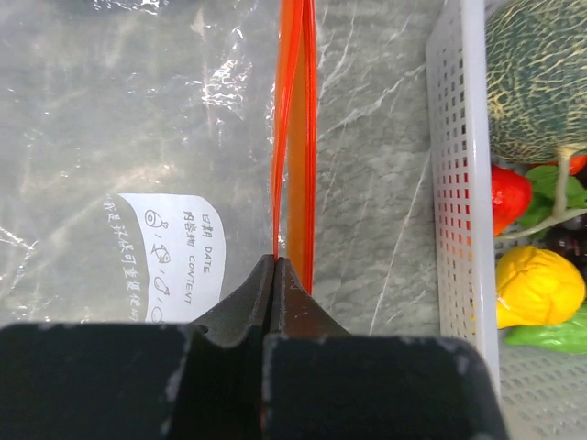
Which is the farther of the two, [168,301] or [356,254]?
[356,254]

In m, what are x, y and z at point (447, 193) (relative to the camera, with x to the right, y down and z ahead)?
(0.116, -0.021, 0.269)

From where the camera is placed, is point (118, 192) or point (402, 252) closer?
point (118, 192)

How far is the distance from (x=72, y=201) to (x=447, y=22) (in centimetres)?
29.3

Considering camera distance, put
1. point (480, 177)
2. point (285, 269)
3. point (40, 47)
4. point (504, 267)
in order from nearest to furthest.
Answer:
1. point (285, 269)
2. point (480, 177)
3. point (40, 47)
4. point (504, 267)

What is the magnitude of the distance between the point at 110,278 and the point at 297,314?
22.5cm

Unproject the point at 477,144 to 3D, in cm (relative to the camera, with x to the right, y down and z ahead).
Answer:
(10.4, -4.4, 20.1)

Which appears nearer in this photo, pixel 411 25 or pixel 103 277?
pixel 103 277

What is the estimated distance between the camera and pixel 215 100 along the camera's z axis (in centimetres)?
27.2

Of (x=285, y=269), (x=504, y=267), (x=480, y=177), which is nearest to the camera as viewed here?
(x=285, y=269)

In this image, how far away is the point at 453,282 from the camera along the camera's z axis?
0.887 ft

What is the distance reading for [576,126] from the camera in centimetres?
21.1

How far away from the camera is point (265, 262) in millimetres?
134

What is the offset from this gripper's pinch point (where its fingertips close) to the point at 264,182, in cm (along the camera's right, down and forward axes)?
(-1.6, -4.9, 13.4)

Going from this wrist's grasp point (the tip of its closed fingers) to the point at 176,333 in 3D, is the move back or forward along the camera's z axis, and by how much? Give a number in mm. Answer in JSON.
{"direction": "back", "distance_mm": 115}

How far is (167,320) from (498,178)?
266mm

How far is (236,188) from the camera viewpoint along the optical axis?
279mm

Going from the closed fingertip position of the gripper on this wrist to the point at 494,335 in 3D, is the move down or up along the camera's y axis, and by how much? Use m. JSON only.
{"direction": "down", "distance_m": 0.049}

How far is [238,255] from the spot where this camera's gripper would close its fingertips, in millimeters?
138

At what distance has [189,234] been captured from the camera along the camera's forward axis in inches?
10.80

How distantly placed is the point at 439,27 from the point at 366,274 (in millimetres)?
198

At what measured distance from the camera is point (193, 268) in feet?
0.906

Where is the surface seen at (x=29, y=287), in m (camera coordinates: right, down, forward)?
(-0.188, 0.047, 0.254)

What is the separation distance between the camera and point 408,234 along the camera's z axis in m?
0.310

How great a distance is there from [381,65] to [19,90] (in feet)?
0.888

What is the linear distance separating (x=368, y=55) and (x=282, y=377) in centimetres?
31.0

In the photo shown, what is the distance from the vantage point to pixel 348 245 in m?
0.300
